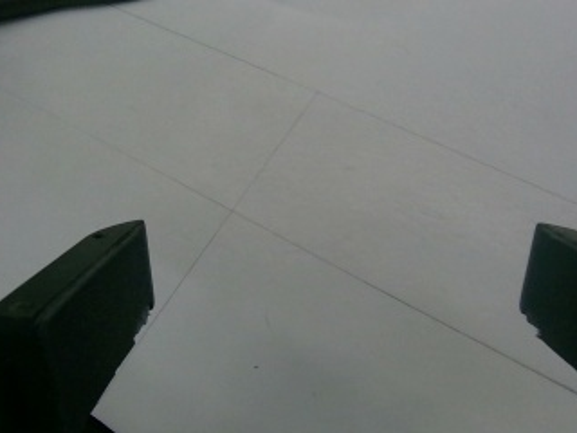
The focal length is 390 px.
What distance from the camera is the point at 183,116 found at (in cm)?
23.3

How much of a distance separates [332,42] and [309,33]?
1.7 cm

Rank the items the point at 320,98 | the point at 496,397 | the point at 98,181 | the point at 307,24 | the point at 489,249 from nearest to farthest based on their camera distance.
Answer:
the point at 496,397, the point at 489,249, the point at 98,181, the point at 320,98, the point at 307,24

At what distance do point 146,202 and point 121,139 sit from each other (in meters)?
0.05

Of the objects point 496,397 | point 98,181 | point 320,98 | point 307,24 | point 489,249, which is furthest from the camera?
point 307,24

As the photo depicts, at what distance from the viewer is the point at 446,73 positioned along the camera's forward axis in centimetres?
24.2

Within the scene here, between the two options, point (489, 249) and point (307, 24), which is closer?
point (489, 249)

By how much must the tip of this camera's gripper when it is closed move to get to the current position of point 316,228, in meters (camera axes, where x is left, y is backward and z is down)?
(-0.003, -0.089, 0.000)

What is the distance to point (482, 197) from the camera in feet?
0.68

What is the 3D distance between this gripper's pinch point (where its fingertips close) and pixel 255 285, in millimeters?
86

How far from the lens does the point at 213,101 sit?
0.24 meters

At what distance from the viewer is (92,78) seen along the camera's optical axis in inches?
9.73

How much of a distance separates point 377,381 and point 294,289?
55 mm

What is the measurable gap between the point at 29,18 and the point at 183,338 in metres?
0.25

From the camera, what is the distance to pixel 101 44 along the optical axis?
260 millimetres

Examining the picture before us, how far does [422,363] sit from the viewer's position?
17.2 centimetres

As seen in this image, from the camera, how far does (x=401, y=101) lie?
0.766ft

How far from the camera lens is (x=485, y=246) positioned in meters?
0.19

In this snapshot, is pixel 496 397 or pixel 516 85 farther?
pixel 516 85

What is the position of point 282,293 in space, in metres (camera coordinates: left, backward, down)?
(0.003, -0.187, 0.036)

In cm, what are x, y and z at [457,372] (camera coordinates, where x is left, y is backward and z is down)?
(-7.4, -17.0, 6.9)

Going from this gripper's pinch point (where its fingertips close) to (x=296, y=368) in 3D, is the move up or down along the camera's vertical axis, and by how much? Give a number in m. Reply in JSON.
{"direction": "down", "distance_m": 0.061}

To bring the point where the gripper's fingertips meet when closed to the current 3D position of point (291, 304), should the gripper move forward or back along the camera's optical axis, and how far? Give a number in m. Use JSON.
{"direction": "forward", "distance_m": 0.072}

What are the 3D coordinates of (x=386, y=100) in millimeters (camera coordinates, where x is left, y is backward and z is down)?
(-59, -234, -70)

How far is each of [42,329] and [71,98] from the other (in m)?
0.23
